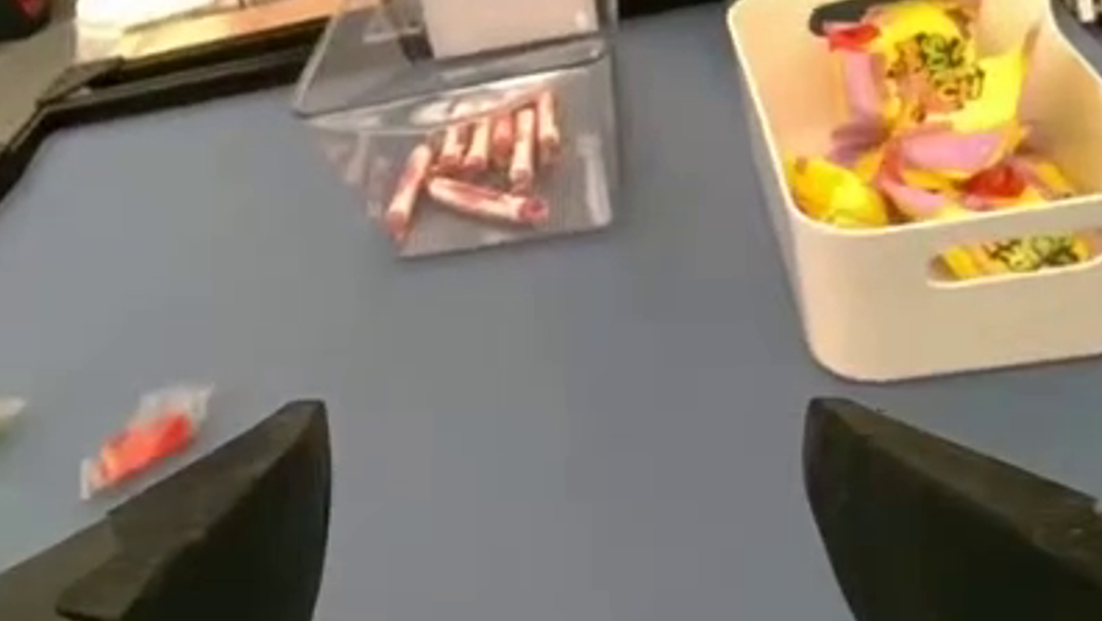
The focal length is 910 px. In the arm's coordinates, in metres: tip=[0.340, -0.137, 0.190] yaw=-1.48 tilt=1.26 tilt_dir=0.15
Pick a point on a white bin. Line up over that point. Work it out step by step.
White bin: pixel (994, 179)
Going straight down, the gripper lands: below the image
Error right in the image ≈ 0.170 m
Error up in the image ≈ 0.240 m
Image right, in the arm's axes = (cos(yaw), sin(yaw)) = (cos(-1.48), sin(-1.48)) = (0.091, -0.996)
Image up, in the arm's axes = (-sin(yaw), cos(yaw)) = (0.996, 0.091)
Move = error right × image right + error up × image up = 0.170 × (0.091, -0.996) + 0.240 × (0.996, 0.091) = (0.255, -0.147) m
Goal = tip + move = (0.340, -0.137) + (0.255, -0.147) = (0.595, -0.284) m
Distance to move = √(0.255² + (-0.147)²) = 0.294 m
Lined up before moving (within 0.02 m)? 0.294 ≥ 0.02, so no
